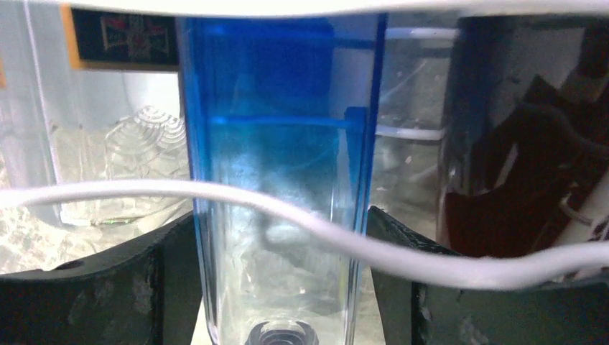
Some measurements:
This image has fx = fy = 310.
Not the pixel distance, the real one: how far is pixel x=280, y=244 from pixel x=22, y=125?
21.2 cm
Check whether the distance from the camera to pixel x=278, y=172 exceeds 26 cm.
No
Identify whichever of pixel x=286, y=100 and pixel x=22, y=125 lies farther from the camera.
Pixel x=22, y=125
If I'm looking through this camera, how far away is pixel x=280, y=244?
15.7 cm
